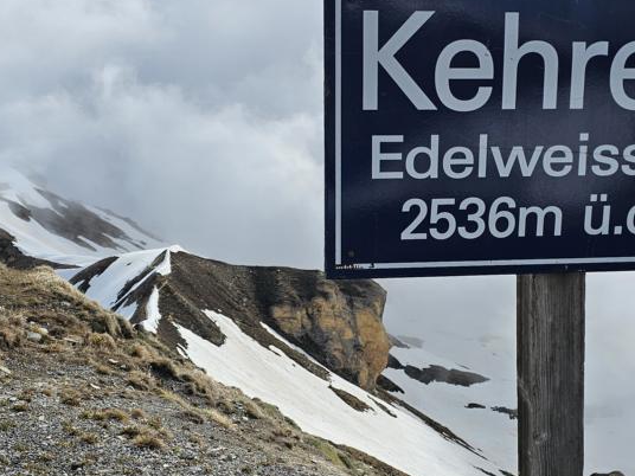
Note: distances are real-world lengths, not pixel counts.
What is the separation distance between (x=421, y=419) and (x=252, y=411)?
4739 centimetres

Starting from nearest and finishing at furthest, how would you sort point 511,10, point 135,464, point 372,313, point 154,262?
point 511,10 → point 135,464 → point 154,262 → point 372,313

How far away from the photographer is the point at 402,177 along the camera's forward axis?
2402mm

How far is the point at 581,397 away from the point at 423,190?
101 cm

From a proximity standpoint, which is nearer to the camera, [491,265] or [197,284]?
[491,265]

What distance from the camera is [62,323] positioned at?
1514cm

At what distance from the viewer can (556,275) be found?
8.16 feet

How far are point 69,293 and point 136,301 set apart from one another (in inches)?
761

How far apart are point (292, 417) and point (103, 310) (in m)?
18.1

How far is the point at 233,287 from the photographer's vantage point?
53.3 meters

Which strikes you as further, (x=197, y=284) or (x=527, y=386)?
(x=197, y=284)

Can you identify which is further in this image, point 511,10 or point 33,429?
point 33,429

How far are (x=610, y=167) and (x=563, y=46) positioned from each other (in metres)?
0.47

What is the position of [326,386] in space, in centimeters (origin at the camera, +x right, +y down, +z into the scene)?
(64, 993, 4511)

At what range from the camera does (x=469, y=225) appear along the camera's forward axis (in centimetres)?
242

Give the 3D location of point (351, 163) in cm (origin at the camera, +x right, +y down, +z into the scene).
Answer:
(12, -26, 239)

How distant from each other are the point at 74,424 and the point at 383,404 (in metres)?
46.4

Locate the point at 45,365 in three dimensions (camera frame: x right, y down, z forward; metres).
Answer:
(-4.95, 2.34, 12.70)

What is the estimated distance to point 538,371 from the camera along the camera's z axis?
2497mm

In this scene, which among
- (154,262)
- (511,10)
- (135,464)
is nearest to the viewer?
(511,10)

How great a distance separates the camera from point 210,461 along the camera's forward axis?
375 inches

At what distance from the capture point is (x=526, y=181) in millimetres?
2430

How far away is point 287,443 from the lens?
45.6 feet
